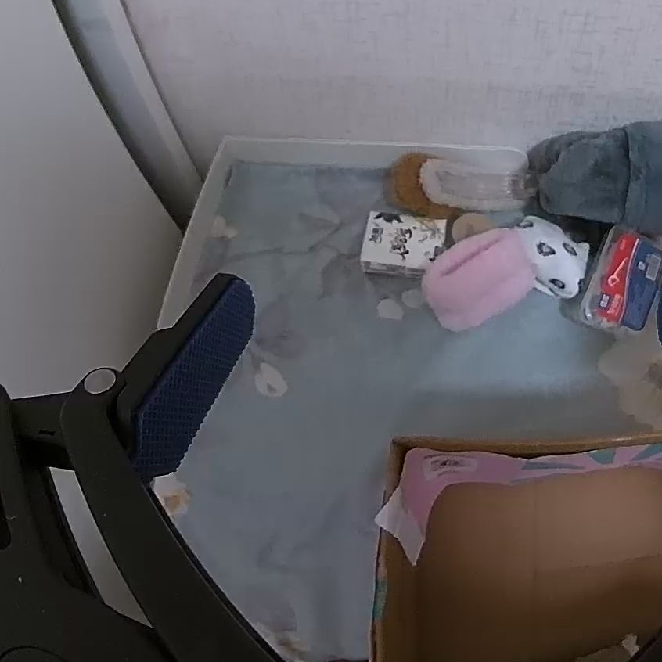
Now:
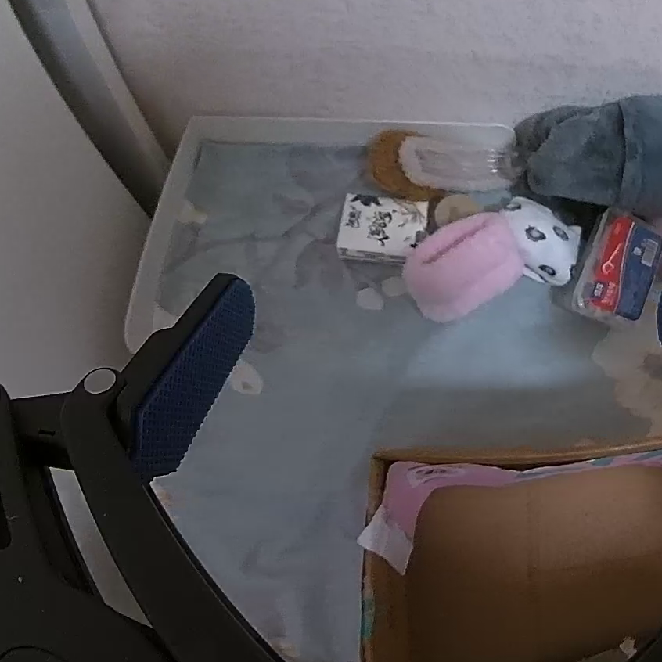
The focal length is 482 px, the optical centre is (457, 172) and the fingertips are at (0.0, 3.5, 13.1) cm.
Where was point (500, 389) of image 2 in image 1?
[510, 395]
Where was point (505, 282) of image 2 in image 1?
[516, 294]
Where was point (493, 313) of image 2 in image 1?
[504, 324]
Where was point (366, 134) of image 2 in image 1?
[389, 156]
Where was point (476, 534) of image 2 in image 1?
[484, 532]
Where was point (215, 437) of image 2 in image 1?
[232, 438]
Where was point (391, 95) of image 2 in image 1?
[412, 120]
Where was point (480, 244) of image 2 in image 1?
[494, 257]
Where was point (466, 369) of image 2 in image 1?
[478, 376]
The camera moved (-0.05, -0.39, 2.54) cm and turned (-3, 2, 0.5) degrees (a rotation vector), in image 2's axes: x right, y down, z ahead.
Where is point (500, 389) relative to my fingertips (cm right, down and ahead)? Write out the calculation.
In image 1: (510, 395)
Lens distortion: too large to triangulate
Estimated depth ~ 30.4 cm
Right of the camera ~ 2.9 cm
Down from the camera ~ 14.8 cm
Offset = (right, down, depth) - fingertips = (2.9, 14.8, 30.4) - (0.0, 3.5, 13.1) = (2.9, 11.3, 17.3) cm
Would closing now pinch that exact spot? no
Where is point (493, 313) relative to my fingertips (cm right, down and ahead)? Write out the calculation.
In image 1: (504, 324)
Lens distortion: too large to triangulate
Estimated depth ~ 32.7 cm
Right of the camera ~ 2.5 cm
Down from the camera ~ 9.9 cm
Offset = (right, down, depth) - fingertips = (2.5, 9.9, 32.7) - (0.0, 3.5, 13.1) = (2.5, 6.4, 19.6) cm
Would closing now pinch that exact spot? no
